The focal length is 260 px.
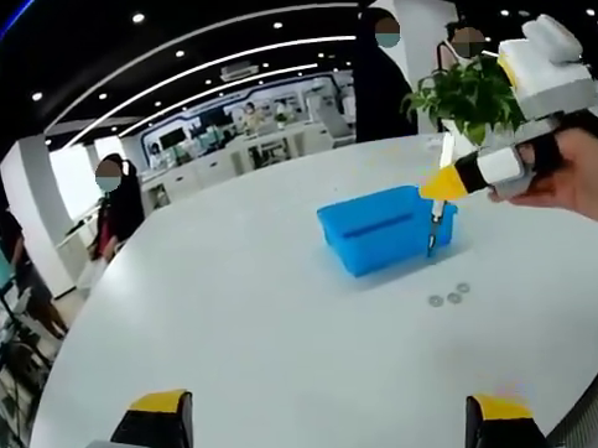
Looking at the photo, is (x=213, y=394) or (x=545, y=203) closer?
(x=545, y=203)

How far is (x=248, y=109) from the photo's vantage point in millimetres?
4858

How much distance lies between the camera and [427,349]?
0.625ft

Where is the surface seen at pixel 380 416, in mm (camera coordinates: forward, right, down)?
(149, 58, 142)

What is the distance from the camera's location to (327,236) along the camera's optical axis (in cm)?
36.3

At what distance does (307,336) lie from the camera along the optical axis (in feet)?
0.803

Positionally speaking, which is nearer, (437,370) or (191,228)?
(437,370)

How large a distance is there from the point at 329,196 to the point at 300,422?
483mm

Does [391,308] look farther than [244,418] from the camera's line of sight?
Yes

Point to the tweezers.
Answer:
(433,230)

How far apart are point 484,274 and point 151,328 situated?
45.5 cm

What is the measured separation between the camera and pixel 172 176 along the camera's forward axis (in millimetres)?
2439

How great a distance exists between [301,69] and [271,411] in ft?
19.114

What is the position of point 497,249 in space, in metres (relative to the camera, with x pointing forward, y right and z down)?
(0.282, 0.268, 0.024)

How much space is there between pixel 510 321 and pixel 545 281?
0.093 meters

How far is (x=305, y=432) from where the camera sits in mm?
152

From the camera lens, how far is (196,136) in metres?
4.852

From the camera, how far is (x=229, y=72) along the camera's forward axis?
14.989 ft
